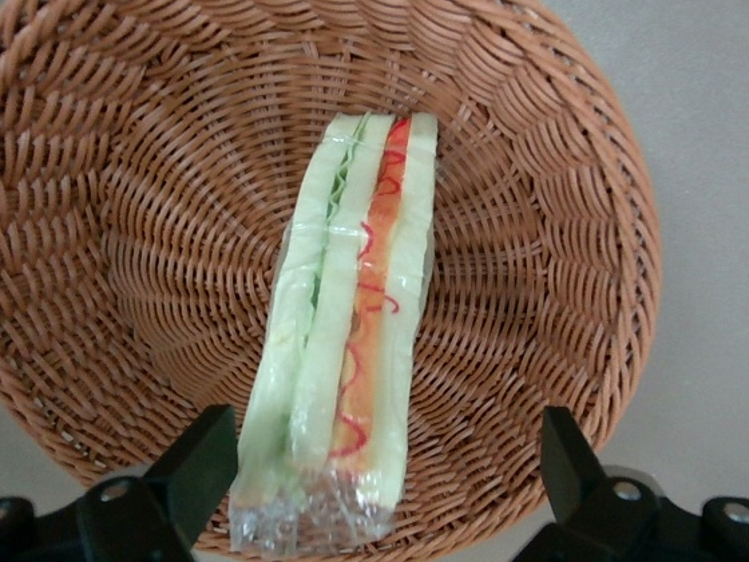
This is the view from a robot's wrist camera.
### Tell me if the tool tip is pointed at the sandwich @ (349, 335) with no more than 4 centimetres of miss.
Yes

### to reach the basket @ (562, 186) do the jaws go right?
Yes

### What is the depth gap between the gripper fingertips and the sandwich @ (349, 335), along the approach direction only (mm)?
6 millimetres

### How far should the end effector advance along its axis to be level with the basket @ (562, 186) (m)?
0.066 metres

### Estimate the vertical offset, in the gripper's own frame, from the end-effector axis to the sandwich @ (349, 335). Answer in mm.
24 millimetres up

